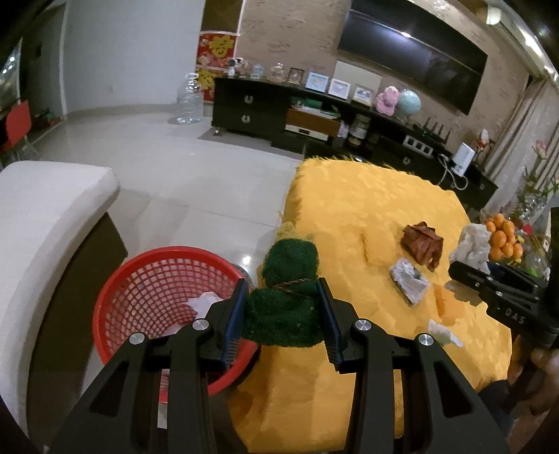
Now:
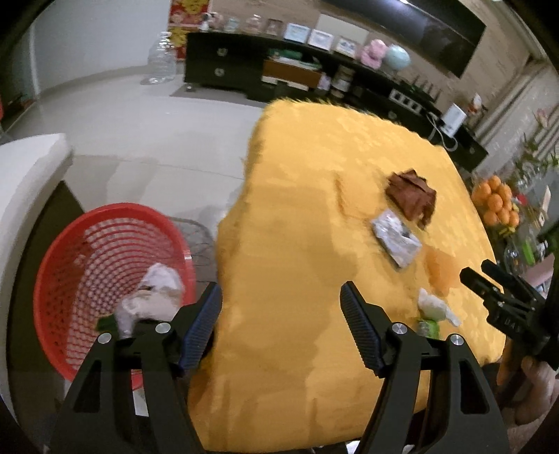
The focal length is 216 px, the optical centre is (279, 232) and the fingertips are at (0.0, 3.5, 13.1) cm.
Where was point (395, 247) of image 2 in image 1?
[408, 287]
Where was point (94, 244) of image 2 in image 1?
[147, 279]
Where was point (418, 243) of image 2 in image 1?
[427, 283]
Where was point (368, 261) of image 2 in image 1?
[386, 299]
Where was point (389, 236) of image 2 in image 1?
[403, 279]
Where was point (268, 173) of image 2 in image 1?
[306, 229]
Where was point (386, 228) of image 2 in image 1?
[401, 273]
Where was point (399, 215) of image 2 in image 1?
[412, 261]
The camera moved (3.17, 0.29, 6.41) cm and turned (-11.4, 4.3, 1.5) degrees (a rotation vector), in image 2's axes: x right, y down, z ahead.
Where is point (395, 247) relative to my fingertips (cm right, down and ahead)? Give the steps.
In image 1: (408, 287)
Lens distortion: too large to triangulate
Depth by eye ≈ 24.5 cm
Right of the camera ≈ 14.5 cm
Down from the camera ≈ 1.9 cm
Offset = (right, down, depth) - fingertips = (14.5, 1.9, 24.5) - (0.0, 3.5, 13.1) = (14.5, -1.6, 11.4) cm
Is that point where the fingertips would close? no
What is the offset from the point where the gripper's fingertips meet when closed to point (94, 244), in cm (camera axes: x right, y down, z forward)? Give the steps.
In image 1: (147, 279)
Lens distortion: too large to triangulate
Depth by eye ≈ 20.5 cm
Right of the camera ≈ -24.3 cm
Down from the camera ≈ 1.6 cm
Offset = (right, down, depth) - fingertips = (-24.3, 1.6, 20.5) - (0.0, 3.5, 13.1) = (-24.3, -1.9, 7.4) cm
Is that point where the fingertips would close? no
